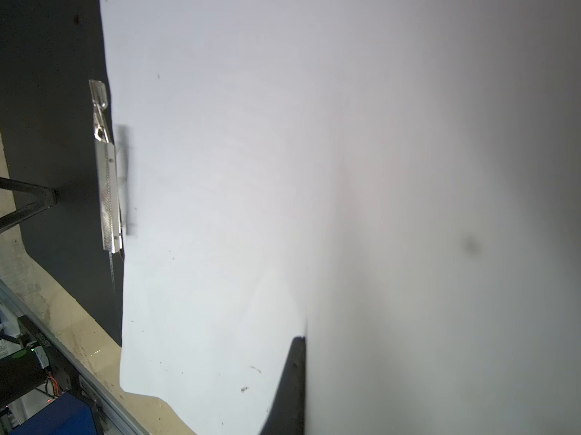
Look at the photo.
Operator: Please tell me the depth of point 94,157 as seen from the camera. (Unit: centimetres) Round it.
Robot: 20 centimetres.
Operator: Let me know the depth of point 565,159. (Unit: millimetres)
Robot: 67 millimetres.
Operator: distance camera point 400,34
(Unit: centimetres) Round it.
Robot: 8 centimetres.
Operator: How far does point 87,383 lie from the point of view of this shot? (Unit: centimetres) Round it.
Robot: 37 centimetres.
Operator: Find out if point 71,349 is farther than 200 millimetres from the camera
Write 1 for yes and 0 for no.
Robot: 1
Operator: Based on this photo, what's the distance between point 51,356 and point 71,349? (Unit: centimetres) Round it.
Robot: 8 centimetres.
